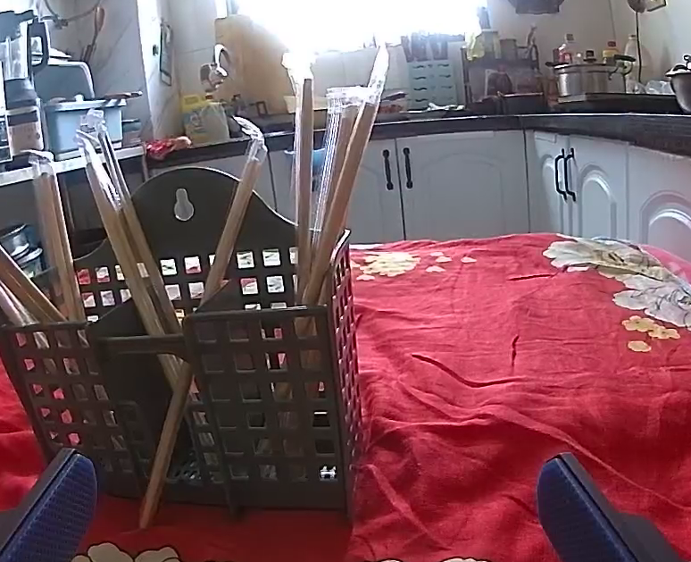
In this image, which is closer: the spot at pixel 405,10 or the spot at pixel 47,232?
Comparing the spot at pixel 405,10 with the spot at pixel 47,232, the nearer to the camera is the spot at pixel 47,232.
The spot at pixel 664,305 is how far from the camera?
The z-distance from the camera to the spot at pixel 664,305 is 41.6 centimeters.
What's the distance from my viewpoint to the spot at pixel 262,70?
The z-distance from the camera to the spot at pixel 262,70 is 216.2 centimeters.
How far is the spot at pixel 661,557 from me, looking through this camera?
Relative to the camera, the spot at pixel 661,557 sits at a depth of 6.9 centimeters.
